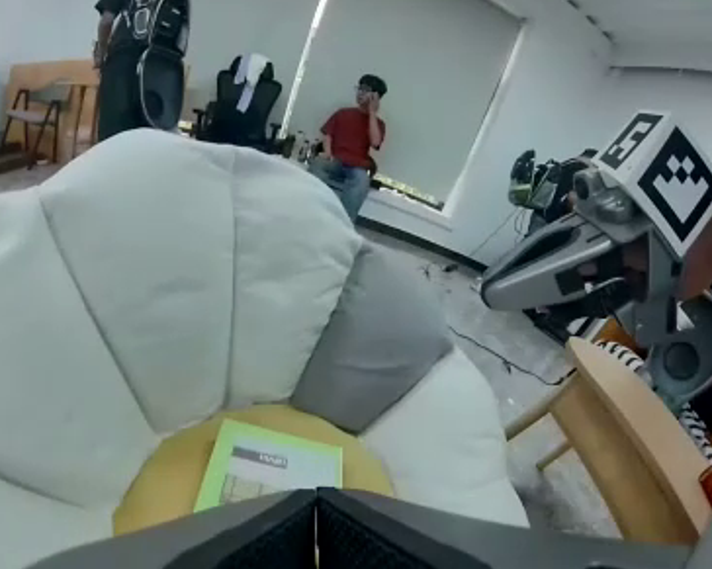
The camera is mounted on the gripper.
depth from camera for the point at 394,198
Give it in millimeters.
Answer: Maybe 2736 millimeters.
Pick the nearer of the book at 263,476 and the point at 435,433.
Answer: The book at 263,476 is closer to the camera.
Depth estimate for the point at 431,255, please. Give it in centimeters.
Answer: 281.0 centimeters or so.
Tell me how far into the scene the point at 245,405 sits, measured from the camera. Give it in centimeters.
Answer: That's 38.5 centimeters.
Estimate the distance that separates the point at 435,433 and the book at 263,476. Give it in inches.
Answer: Estimated: 10.5 inches.
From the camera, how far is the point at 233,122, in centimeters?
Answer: Close to 214.4 centimeters.
